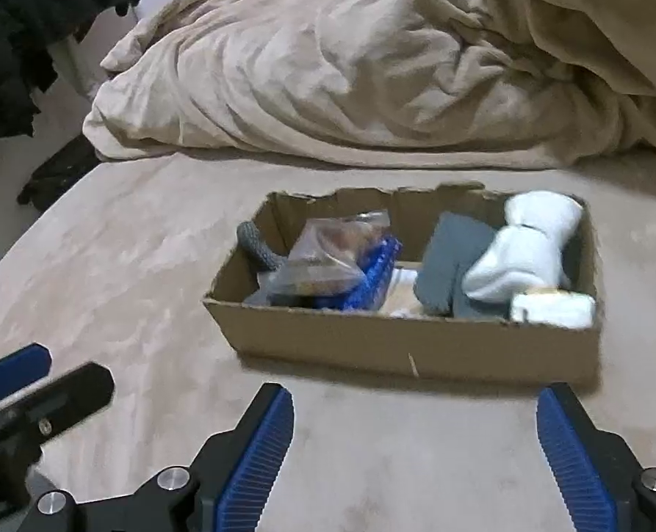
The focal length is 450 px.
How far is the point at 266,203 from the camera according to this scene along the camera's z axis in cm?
37.2

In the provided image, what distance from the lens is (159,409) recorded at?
33.2 centimetres

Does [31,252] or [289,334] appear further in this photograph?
[31,252]

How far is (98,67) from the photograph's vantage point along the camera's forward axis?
163.1 cm

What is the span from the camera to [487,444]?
0.242 m

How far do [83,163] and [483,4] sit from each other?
5.170 feet

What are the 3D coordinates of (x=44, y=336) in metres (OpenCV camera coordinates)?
(-0.341, 0.079, 0.457)

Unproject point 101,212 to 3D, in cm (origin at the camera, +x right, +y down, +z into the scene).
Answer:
(-36.6, -8.4, 65.7)

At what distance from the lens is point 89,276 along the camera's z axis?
517 mm

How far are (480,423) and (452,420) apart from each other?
18 millimetres

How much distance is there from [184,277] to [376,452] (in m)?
0.276

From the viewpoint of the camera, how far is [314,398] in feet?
0.990

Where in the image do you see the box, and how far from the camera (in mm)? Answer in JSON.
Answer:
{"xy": [416, 351], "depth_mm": 264}

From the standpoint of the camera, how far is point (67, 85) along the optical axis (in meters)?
1.617

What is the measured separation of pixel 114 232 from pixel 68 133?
1.562m

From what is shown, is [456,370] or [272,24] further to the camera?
[272,24]

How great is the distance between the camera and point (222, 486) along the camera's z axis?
7.8 cm

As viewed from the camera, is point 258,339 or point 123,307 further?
point 123,307
